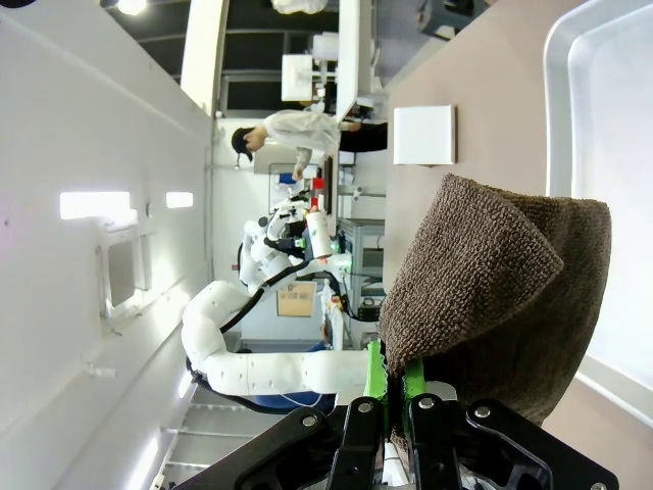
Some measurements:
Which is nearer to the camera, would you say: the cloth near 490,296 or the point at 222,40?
the cloth near 490,296
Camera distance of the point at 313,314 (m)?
3.423 meters
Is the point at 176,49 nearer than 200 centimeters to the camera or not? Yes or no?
no
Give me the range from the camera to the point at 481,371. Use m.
0.133 meters
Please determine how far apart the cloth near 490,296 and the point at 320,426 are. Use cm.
6.2 centimeters
